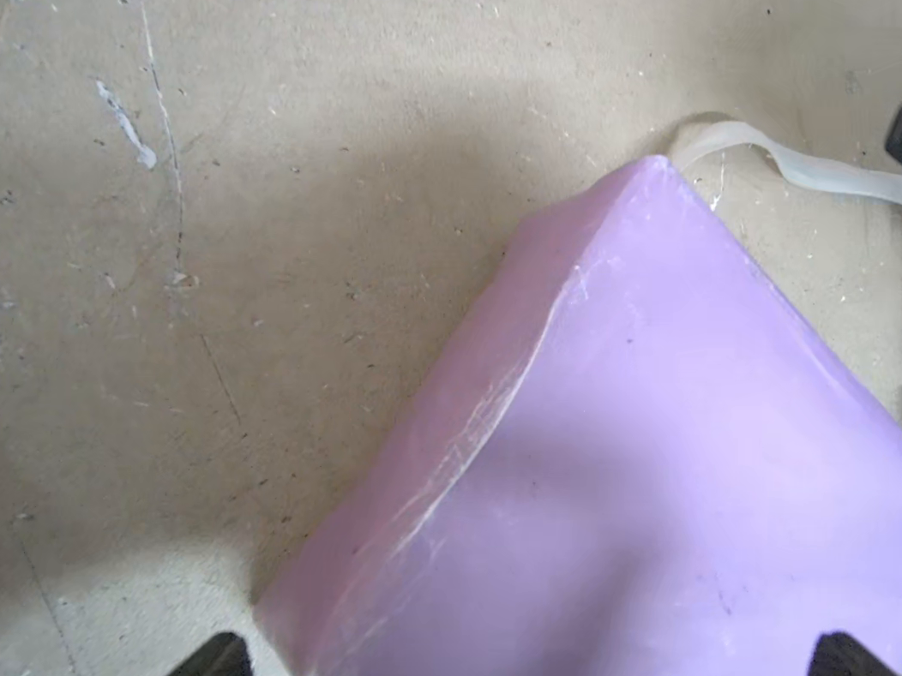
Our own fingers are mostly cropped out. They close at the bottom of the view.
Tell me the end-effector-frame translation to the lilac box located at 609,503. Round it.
1cm right / 1cm up / 3cm forward
